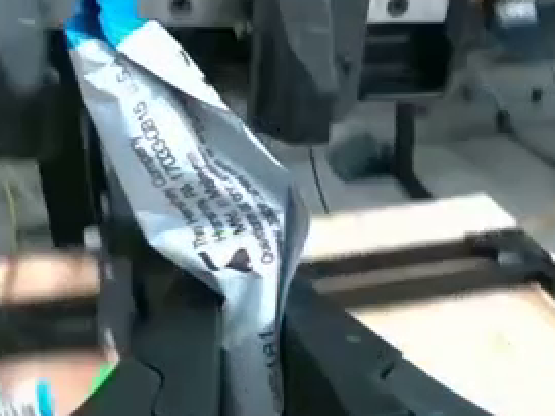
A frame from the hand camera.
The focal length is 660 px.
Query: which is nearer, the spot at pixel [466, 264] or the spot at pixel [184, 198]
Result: spot at pixel [184, 198]
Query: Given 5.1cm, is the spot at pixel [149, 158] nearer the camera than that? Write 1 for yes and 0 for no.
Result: 0
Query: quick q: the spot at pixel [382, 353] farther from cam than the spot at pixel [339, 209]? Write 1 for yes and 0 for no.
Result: 0
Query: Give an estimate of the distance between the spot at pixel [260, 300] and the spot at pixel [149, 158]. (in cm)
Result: 2.5
